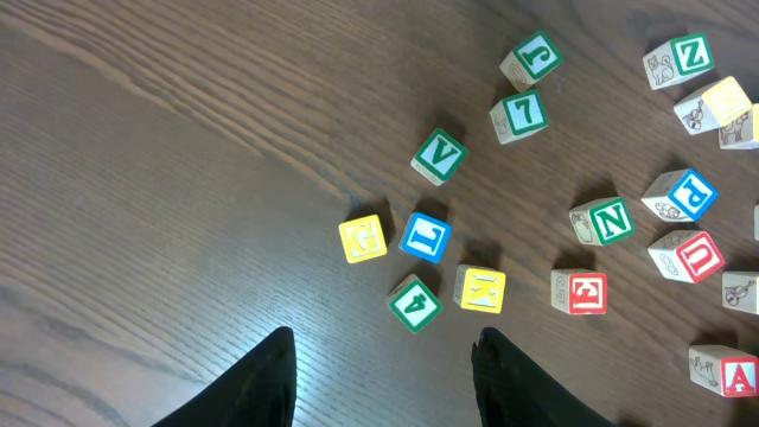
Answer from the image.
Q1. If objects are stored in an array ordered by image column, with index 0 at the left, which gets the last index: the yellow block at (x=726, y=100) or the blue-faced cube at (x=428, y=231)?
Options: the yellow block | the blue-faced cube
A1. the yellow block

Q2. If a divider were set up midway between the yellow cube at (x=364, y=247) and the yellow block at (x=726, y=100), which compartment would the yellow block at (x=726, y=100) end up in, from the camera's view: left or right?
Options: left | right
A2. right

